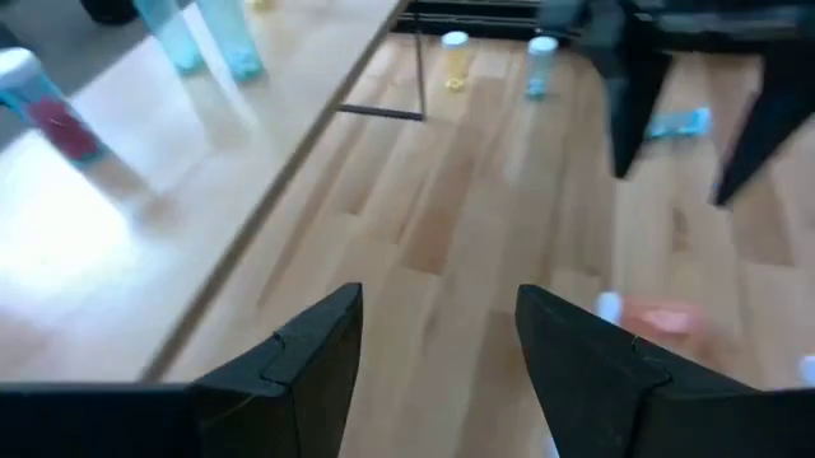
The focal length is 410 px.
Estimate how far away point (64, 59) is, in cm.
239.3
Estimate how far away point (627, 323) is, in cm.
30.0
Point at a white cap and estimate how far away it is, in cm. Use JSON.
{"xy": [27, 70], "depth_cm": 20.6}
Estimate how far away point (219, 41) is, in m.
0.259
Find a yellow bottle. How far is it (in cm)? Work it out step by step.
Position in the image: (453, 40)
Edges: (454, 32), (458, 89)
Size in the image = √((458 - 454)² + (89 - 32)²) = 57 px
Actual size ≈ 6.6 cm
Depth = focal length · actual size / size in the image = 410 · 6.6 / 57 = 47.5 cm
